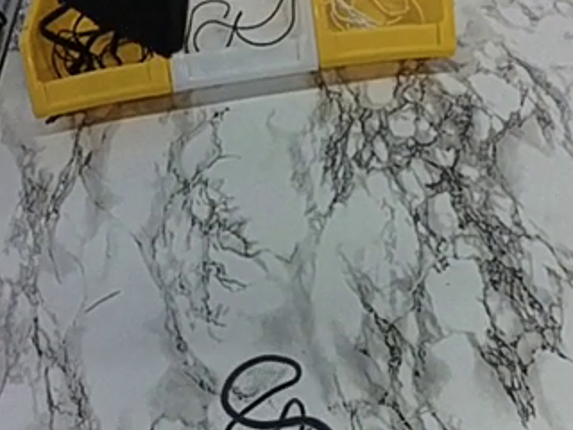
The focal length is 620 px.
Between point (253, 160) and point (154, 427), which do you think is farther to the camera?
point (253, 160)

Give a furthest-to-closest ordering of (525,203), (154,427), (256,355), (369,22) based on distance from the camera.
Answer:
1. (369,22)
2. (525,203)
3. (256,355)
4. (154,427)

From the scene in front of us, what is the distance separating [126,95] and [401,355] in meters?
0.30

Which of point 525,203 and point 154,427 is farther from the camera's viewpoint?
point 525,203

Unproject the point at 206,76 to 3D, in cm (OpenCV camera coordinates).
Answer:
(-6.5, -11.2, 49.0)

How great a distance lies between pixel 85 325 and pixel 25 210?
12.0 cm

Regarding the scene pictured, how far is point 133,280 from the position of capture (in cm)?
42.4

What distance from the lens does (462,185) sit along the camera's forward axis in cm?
45.8

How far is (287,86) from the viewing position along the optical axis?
0.53 meters

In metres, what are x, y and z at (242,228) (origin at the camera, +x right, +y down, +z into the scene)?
(-0.031, 0.010, 0.444)

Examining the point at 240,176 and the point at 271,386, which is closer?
the point at 271,386

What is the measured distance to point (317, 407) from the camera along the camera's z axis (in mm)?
366

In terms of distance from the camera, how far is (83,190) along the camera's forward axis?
47.2 cm

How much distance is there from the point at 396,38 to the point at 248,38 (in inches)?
5.69

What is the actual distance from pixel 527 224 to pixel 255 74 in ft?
0.80

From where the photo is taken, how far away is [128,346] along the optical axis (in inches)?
15.53

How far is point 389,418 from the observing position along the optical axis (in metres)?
0.36

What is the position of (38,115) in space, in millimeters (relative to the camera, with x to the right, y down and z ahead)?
(-207, -83, 484)

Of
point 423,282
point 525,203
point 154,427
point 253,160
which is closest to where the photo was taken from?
point 154,427

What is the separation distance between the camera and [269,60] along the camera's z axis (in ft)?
1.61

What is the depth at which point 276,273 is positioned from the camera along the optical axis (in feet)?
1.38

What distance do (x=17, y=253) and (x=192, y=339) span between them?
160mm

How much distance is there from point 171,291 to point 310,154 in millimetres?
152
